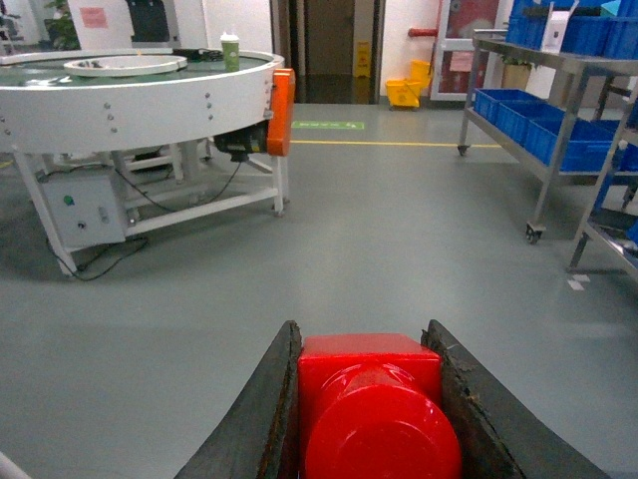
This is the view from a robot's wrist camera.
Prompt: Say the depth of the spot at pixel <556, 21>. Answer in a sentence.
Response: The spot at pixel <556, 21> appears at a camera distance of 213.7 cm.

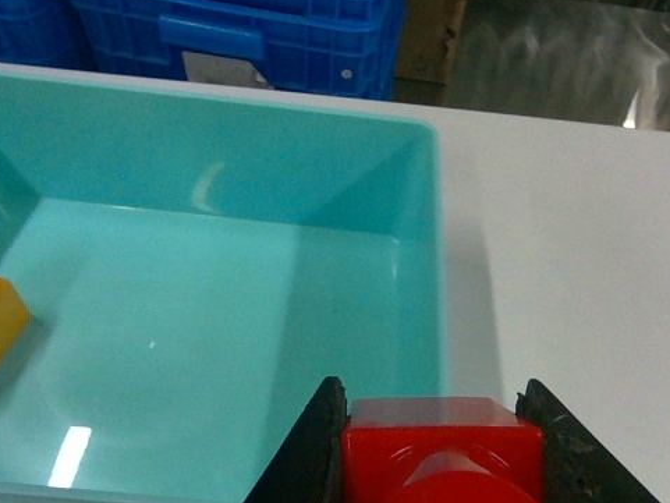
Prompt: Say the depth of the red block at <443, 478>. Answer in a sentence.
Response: The red block at <443, 478> appears at a camera distance of 6.7 cm.

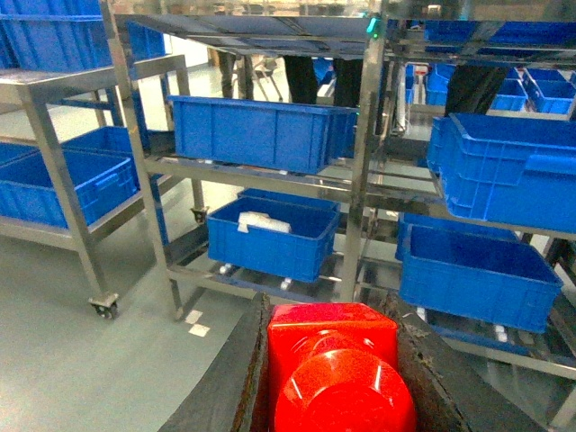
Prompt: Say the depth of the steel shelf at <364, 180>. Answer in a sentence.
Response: The steel shelf at <364, 180> appears at a camera distance of 90.2 cm.

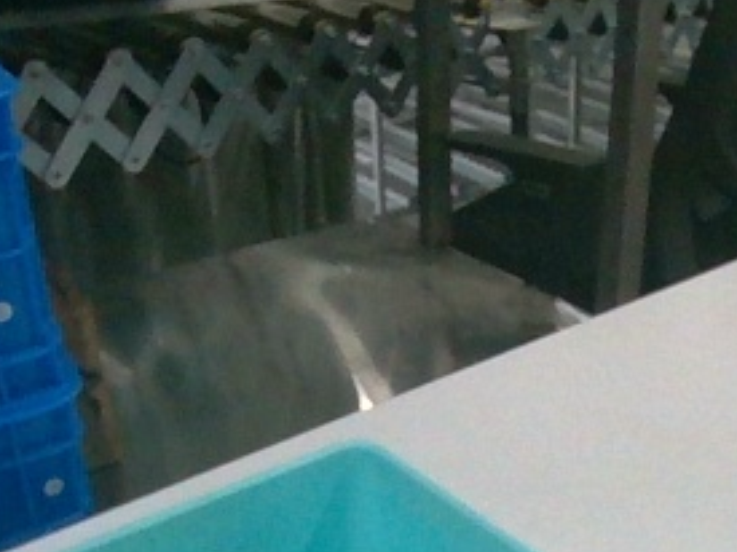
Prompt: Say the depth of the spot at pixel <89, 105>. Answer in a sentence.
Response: The spot at pixel <89, 105> appears at a camera distance of 151.4 cm.

